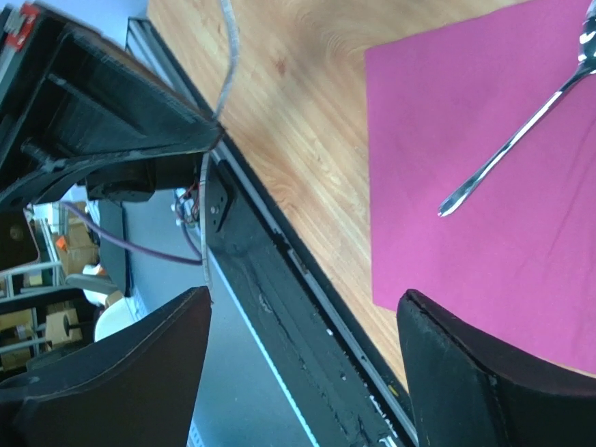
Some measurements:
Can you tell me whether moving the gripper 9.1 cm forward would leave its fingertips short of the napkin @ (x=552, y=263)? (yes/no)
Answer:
no
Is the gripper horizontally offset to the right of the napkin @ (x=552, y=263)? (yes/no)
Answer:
no
